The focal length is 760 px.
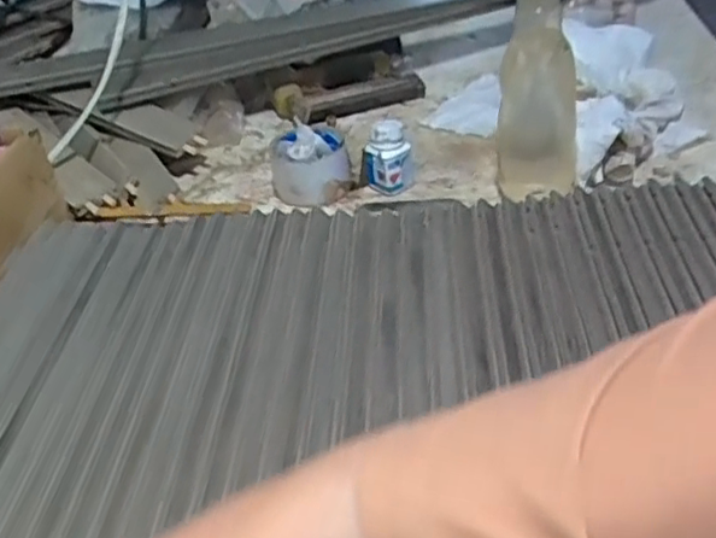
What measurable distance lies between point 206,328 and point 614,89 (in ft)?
1.743

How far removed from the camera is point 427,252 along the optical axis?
62.6cm

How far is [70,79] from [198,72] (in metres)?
0.166

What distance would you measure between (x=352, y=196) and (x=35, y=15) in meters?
0.749

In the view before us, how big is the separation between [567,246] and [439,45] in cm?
55.7

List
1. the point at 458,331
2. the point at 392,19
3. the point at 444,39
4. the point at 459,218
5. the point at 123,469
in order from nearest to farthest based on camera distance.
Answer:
1. the point at 123,469
2. the point at 458,331
3. the point at 459,218
4. the point at 392,19
5. the point at 444,39

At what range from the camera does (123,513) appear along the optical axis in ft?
1.490

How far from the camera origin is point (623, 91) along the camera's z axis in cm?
83.1

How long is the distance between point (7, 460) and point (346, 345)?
0.236 m

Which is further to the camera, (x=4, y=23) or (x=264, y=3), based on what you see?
(x=4, y=23)

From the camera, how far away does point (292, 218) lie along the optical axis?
26.97 inches

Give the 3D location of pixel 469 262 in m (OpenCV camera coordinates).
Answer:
(0.088, -0.005, 0.601)

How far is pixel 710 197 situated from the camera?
0.606 metres

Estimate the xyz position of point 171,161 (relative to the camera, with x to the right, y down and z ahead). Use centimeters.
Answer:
(-22.6, -13.1, 91.8)

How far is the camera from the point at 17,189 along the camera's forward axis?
70.4 centimetres

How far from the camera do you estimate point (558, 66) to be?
0.665 metres

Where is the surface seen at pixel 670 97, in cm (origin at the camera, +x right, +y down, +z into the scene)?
(33.9, -18.6, 82.2)

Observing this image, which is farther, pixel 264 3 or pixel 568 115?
pixel 264 3

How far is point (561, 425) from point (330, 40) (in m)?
0.805

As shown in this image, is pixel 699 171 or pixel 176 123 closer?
pixel 699 171

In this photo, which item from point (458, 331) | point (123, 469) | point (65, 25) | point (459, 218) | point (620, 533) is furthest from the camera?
point (65, 25)

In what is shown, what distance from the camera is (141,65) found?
982mm

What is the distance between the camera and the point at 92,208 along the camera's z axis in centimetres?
82.9
